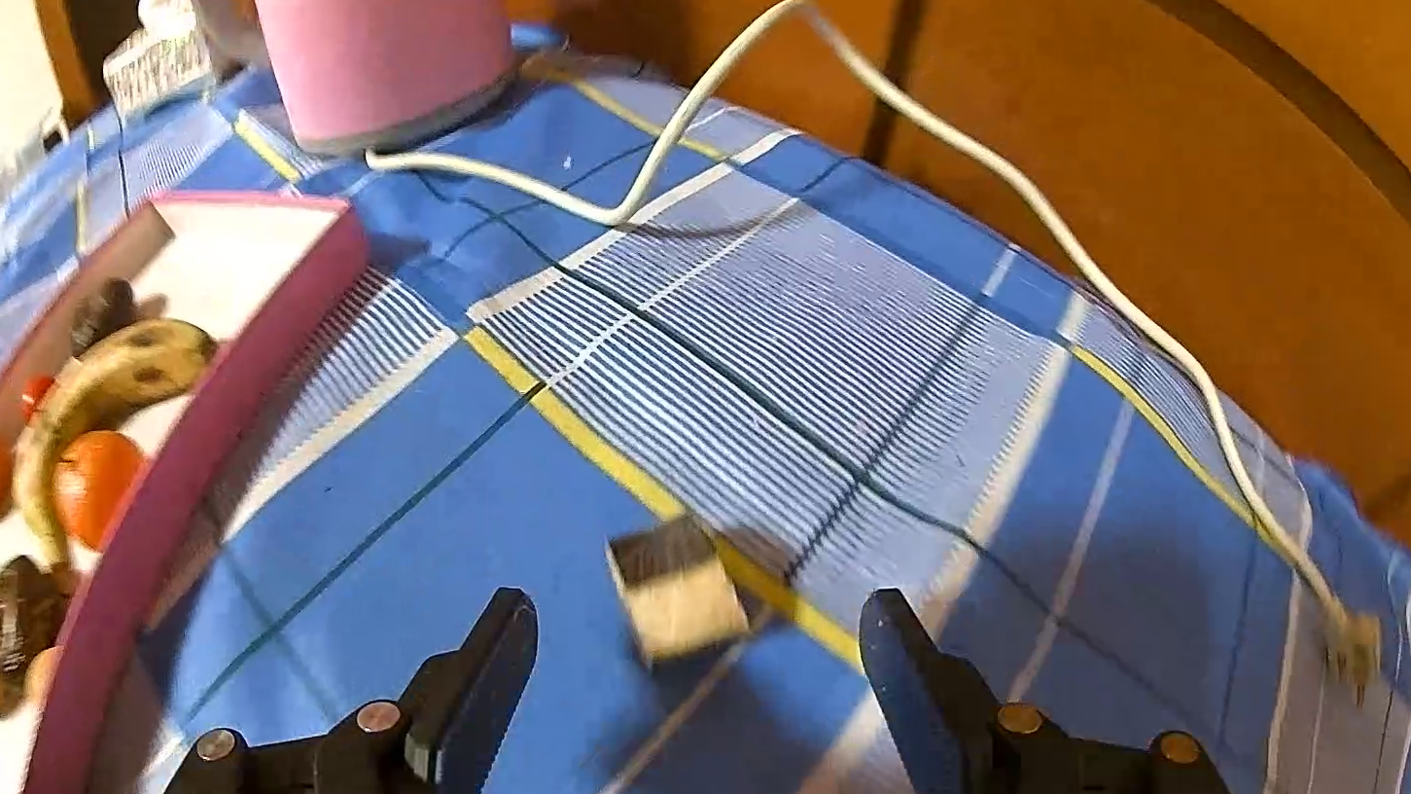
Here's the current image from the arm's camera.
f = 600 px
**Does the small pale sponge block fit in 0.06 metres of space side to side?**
Yes.

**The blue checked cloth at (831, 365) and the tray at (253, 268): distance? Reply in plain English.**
Looks like 0.250 metres.

